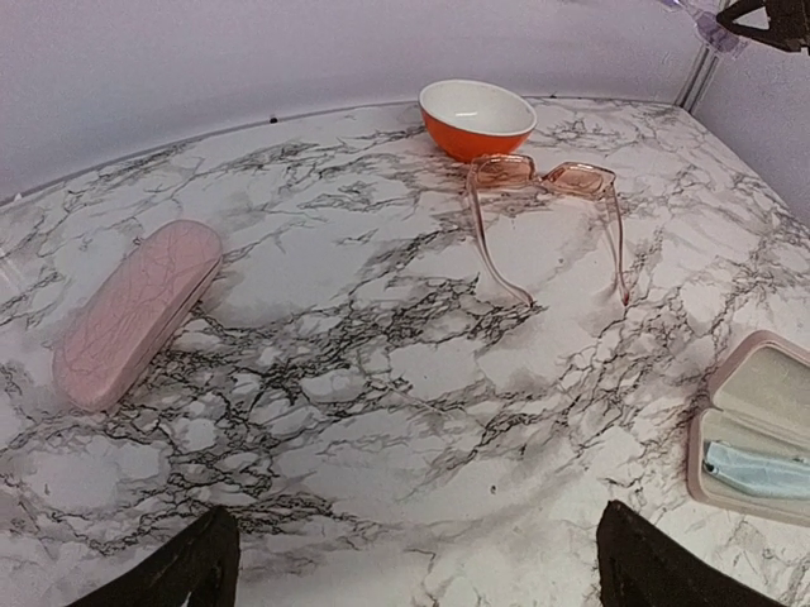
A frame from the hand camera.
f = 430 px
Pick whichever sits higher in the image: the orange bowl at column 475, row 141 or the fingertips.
the orange bowl at column 475, row 141
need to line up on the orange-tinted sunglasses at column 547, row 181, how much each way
right: 0.132 m; up: 0.039 m
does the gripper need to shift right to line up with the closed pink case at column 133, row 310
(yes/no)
no
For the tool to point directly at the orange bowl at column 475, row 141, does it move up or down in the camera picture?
up
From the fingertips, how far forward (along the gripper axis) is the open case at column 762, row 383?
0.124 m
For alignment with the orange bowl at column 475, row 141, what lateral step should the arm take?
right: 0.054 m
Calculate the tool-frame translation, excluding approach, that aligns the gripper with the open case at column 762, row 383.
right: 0.243 m; down: 0.053 m
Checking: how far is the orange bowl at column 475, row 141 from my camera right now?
0.359 m
